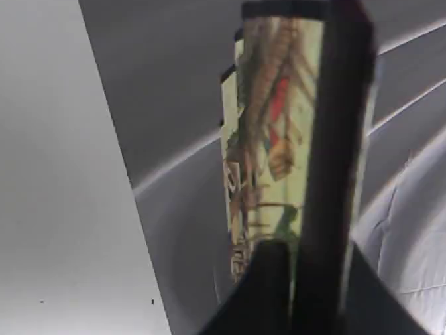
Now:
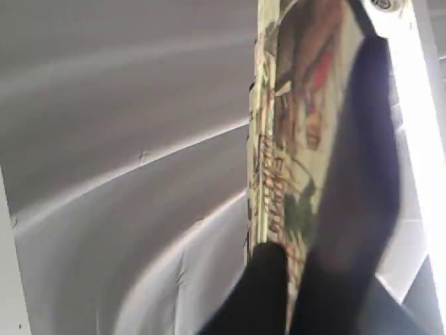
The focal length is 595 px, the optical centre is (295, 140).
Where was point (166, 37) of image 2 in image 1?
out of view
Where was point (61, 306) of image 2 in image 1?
[182, 255]
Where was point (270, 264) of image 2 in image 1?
on the gripper
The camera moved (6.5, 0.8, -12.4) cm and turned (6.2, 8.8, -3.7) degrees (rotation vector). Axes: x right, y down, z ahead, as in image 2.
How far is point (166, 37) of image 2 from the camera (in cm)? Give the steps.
Match in image 1: out of view, so can't triangulate
Depth ≈ 143.7 cm
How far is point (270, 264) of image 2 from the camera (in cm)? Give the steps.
Match in image 1: it moves with the camera, so can't triangulate
Depth ≈ 10.4 cm
